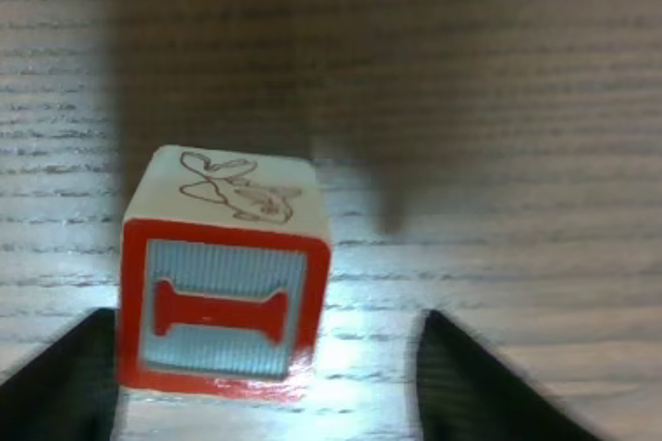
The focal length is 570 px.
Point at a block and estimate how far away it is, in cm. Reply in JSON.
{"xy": [227, 225], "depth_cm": 7.8}
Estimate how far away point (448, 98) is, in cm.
10.3
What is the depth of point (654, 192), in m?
0.110
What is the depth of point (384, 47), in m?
0.100
